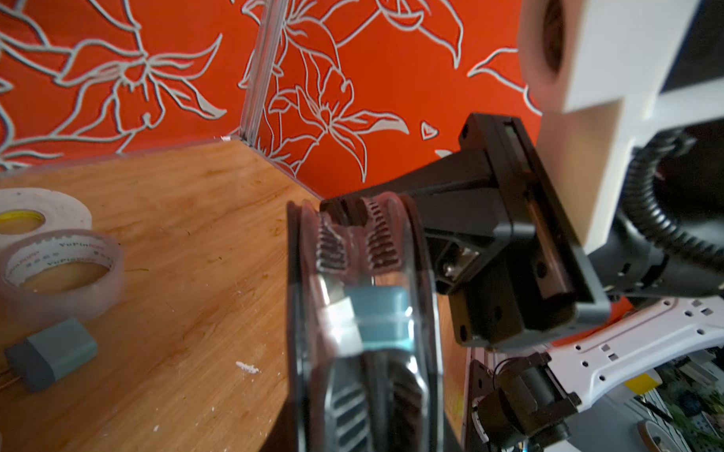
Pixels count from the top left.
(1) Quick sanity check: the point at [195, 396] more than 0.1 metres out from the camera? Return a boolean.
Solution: true
